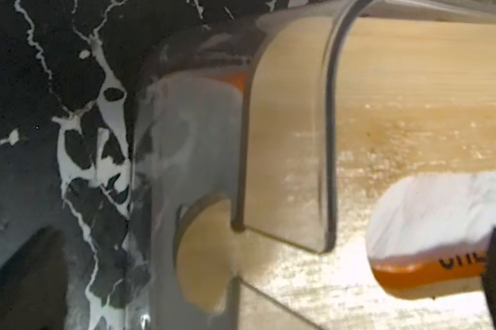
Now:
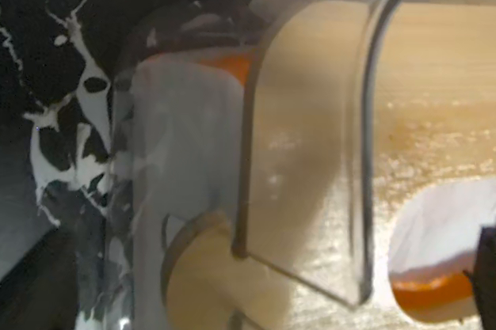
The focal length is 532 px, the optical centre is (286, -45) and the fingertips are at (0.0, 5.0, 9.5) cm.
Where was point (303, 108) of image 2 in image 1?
[284, 107]
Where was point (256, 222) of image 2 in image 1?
[250, 202]
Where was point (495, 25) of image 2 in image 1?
[461, 39]
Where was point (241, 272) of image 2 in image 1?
[239, 243]
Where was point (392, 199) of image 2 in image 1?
[371, 188]
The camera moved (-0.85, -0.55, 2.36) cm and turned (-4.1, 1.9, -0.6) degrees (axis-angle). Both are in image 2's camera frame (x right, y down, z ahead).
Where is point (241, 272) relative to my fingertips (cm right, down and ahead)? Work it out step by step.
In image 1: (239, 243)
Lens distortion: small
Corrected for the turn = (239, 243) rotated by (4.1, -1.9, 0.6) degrees = (220, 196)
Parallax in y = 196 - 272 = -76 px
Pixels from centre = 196 - (-45) = 241 px
Depth = (focal length * move down - pixels from centre * move ahead) / parallax = (532 * (-0.55) - 241 * 2.36) / (-76) = (-292.6 - 568.76) / (-76) = -861.36 / (-76) = 11.3 cm
Right of the camera ≈ -1.0 cm
Down from the camera ≈ 6.3 cm
Offset = (right, down, depth) - fingertips = (-1.0, 6.3, 11.3) - (0.0, 5.0, 9.5) = (-1.0, 1.3, 1.8) cm
If I closed now, would that point be between the fingertips? no
